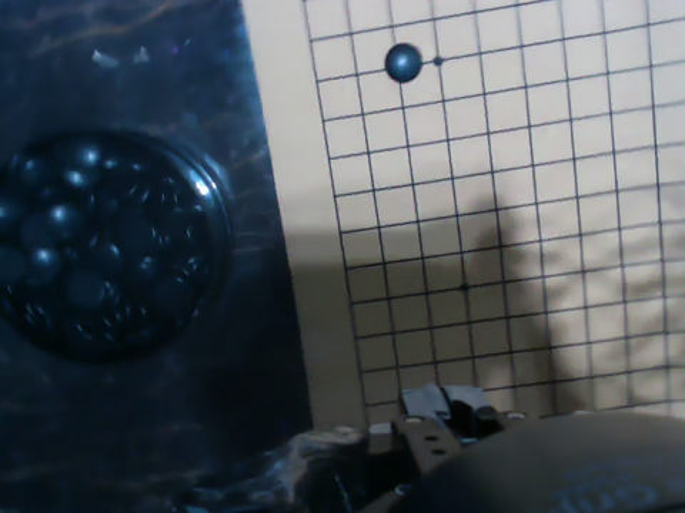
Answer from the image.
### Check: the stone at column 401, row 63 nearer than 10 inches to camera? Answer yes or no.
No.

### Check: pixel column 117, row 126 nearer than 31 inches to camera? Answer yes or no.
Yes.

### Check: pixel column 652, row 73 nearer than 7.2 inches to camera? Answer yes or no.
No.

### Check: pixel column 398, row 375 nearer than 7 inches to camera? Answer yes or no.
No.

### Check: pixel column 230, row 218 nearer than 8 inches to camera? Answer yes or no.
No.

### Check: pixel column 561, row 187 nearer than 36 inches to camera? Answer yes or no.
Yes.

